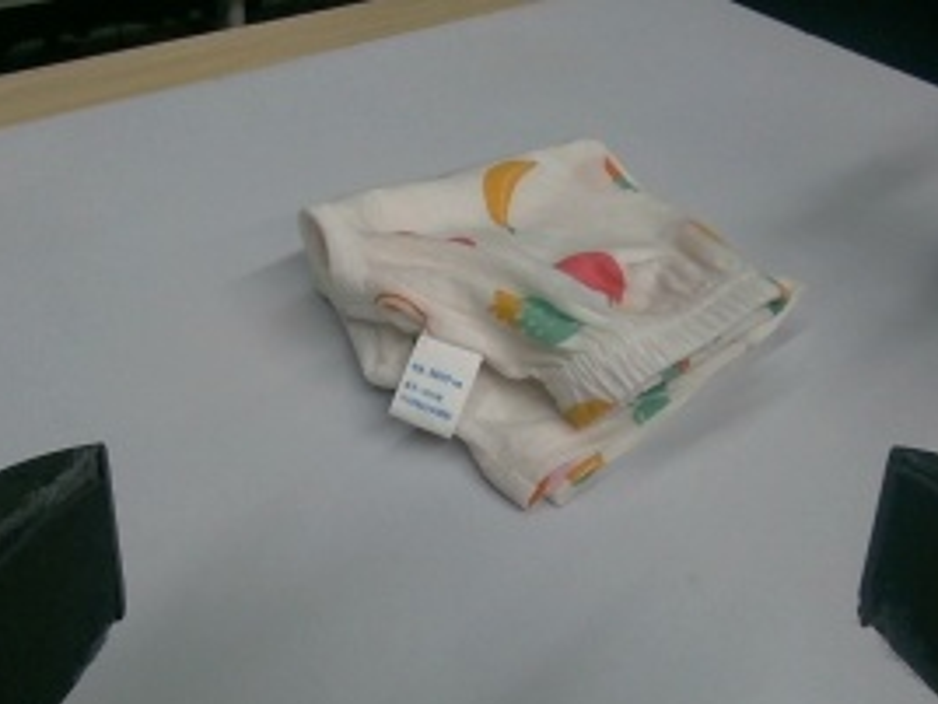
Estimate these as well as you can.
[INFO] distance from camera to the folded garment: 23cm
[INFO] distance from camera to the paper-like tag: 23cm
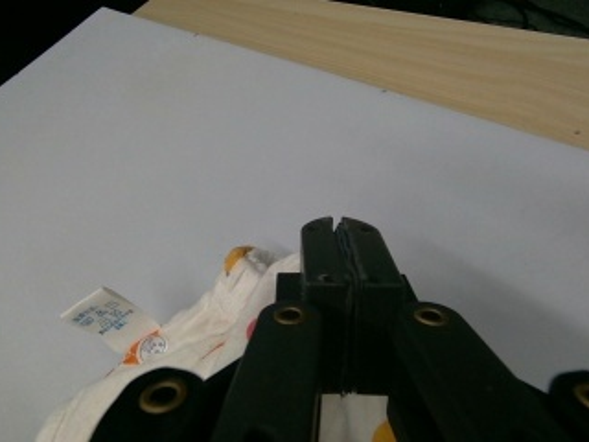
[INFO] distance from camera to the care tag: 15cm
